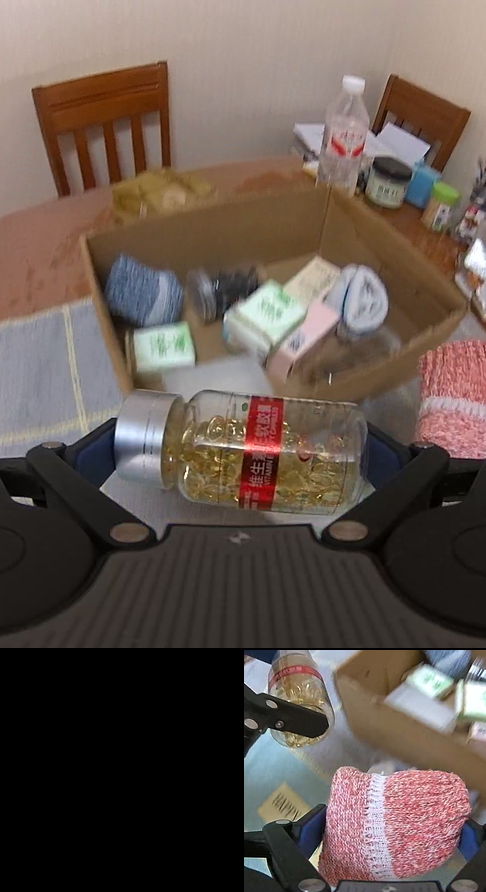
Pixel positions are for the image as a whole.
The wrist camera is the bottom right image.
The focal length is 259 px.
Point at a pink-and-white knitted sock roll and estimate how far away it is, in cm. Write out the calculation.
Location: (398, 819)
Edge pixels: (325, 825), (460, 831)
Size in pixels = sqrt((460 - 325)^2 + (831 - 825)^2) = 135 px
Real size ≈ 6.2 cm
Distance = focal length * real size / size in pixels = 259 * 6.2 / 135 = 11.9 cm
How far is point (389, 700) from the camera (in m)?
0.312
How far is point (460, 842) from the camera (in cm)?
11.4
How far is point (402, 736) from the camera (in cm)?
23.4
